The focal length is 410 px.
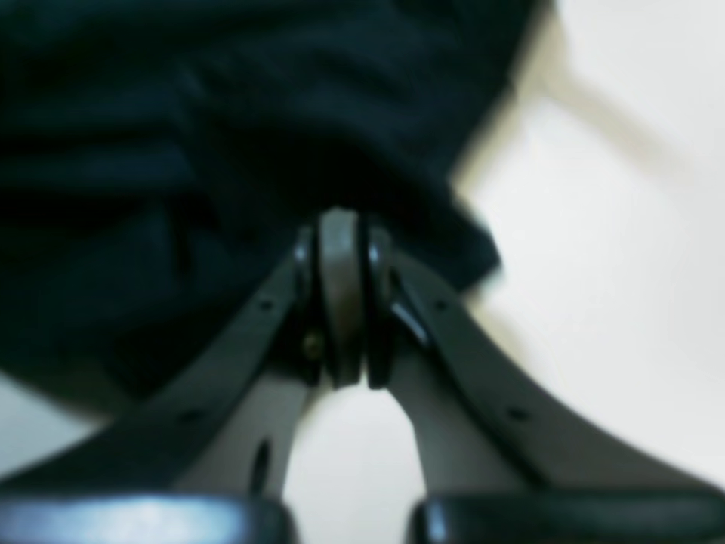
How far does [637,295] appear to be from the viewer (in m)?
0.23

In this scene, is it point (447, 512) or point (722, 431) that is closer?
point (447, 512)

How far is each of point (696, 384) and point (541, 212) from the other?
120mm

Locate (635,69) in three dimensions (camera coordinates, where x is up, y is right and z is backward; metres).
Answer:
(0.118, 0.159, -0.242)

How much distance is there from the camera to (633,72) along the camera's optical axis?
0.792 ft

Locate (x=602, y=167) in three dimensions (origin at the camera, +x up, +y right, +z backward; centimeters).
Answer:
(5.9, 13.5, -23.5)

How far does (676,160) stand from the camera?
234 mm

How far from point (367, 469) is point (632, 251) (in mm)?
186

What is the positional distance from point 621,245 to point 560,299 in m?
0.05

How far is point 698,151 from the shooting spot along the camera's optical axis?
23.4cm

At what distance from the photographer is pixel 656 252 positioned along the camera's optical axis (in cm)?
22.7

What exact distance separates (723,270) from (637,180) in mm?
66

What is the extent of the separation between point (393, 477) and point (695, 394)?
0.16 metres

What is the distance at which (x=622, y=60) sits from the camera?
0.24 metres

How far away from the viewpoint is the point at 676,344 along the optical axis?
221 millimetres

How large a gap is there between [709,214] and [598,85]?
0.10 metres

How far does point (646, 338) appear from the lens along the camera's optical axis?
0.727 feet

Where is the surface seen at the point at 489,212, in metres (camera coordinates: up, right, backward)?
(0.033, 0.072, -0.234)

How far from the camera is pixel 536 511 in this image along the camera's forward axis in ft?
0.13

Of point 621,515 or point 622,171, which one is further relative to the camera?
point 622,171
